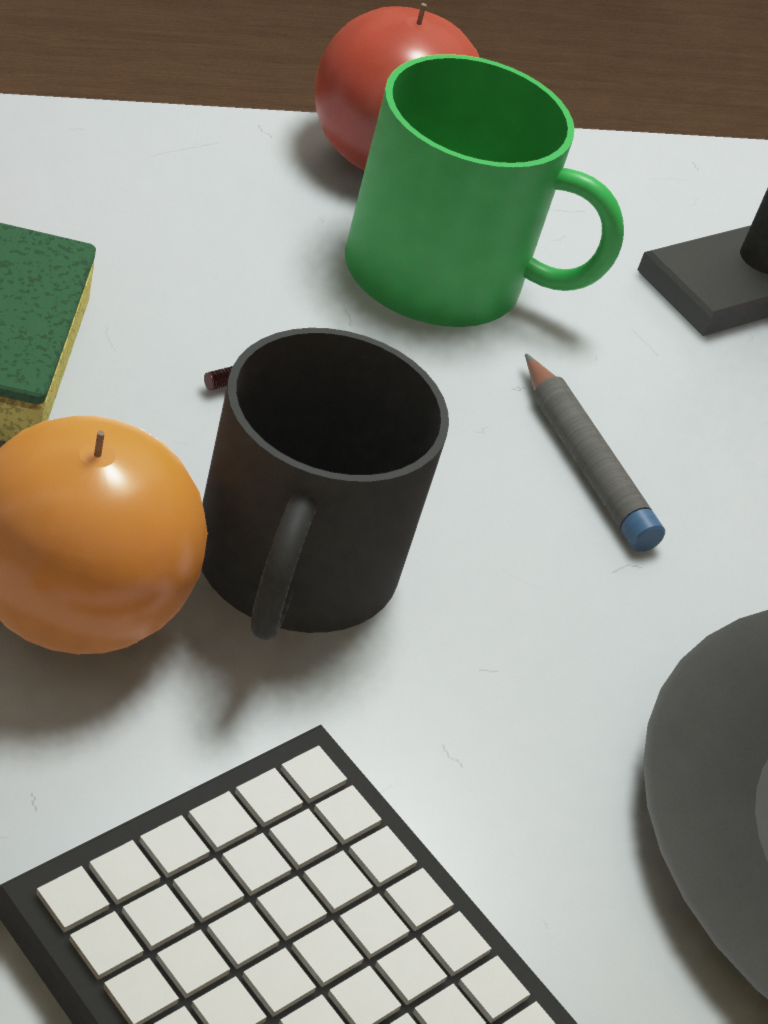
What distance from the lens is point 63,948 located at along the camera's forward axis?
1.817 feet

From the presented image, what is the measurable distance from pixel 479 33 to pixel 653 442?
1.764 metres

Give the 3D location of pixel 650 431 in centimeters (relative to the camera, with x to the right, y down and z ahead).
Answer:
(11.8, -3.6, 81.0)

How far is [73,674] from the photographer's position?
2.118 ft

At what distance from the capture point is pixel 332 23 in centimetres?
239.5

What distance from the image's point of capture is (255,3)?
238.8 centimetres

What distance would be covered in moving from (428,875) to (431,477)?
14.5 cm

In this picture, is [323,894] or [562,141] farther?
[562,141]

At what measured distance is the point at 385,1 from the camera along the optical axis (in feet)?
8.087

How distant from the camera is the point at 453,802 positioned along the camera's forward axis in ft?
2.107

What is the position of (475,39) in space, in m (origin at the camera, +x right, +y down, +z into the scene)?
(0.122, -0.631, 2.446)

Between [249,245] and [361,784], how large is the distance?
0.312 metres

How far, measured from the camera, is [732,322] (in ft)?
2.860

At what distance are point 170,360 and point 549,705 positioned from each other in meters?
0.223

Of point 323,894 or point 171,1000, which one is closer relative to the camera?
point 171,1000

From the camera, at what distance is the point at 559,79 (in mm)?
2421

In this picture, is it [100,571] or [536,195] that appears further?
[536,195]
